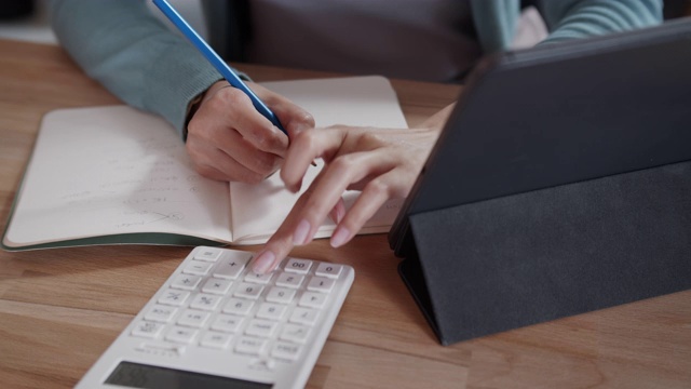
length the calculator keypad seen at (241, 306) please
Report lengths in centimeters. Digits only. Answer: 10.0
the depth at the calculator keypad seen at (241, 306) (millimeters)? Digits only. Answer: 589
